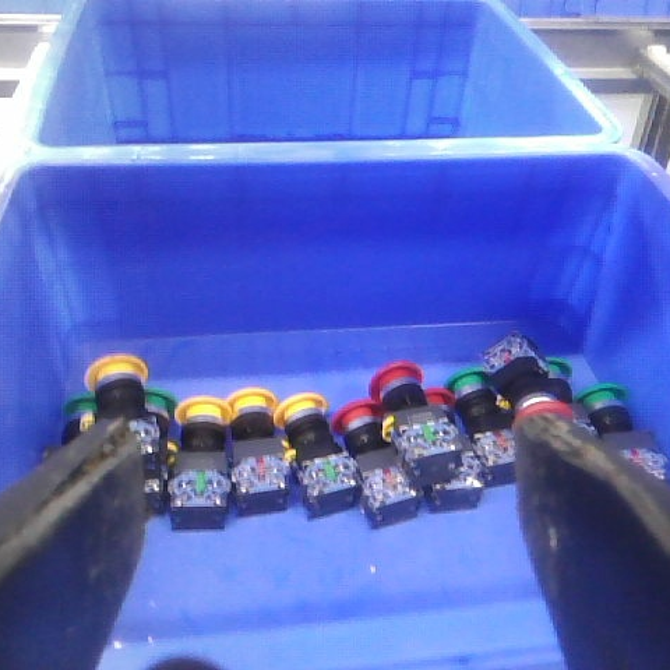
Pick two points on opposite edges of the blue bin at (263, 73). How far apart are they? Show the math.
Actual size ≈ 42.6 cm
Edges: (38, 77), (574, 77)
Apparent size = 574 - 38 = 536 px
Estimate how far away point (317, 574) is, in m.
0.405
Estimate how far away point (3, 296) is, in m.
0.376
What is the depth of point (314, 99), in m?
0.759
